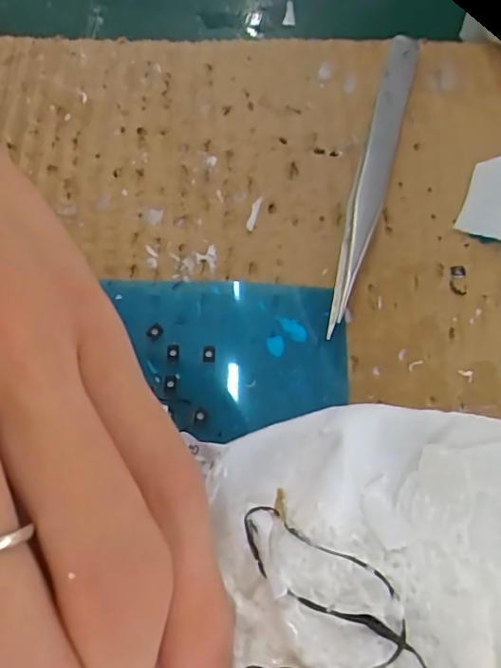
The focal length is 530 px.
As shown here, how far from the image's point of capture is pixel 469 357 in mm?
131

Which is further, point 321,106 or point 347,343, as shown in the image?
point 321,106

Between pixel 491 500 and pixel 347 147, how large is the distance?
0.101 metres

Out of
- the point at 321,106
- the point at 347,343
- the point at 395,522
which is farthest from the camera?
the point at 321,106

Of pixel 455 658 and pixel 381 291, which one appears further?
pixel 381 291

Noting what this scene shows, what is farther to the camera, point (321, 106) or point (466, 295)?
point (321, 106)

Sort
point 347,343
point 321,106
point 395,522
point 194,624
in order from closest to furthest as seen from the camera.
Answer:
point 194,624, point 395,522, point 347,343, point 321,106

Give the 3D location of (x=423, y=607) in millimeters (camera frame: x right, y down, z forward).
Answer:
(33, 52, 101)

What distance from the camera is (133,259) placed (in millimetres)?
139

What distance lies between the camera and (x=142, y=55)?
0.165m

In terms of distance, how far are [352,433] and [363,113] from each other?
0.324 ft

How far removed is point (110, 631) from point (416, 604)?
0.060 meters

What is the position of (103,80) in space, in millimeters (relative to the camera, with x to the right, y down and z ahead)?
(-44, -77, 161)

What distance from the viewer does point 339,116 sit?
157 mm

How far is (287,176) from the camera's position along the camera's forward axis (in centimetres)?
15.0

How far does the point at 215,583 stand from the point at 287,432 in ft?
0.116

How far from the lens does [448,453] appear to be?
11.7 centimetres

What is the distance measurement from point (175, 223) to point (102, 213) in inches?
0.78

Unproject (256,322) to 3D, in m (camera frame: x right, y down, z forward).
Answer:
(0.002, -0.003, 0.132)

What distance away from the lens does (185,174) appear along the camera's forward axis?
150mm

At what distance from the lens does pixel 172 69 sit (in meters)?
0.162

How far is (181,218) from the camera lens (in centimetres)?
14.4

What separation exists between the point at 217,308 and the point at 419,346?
52 mm
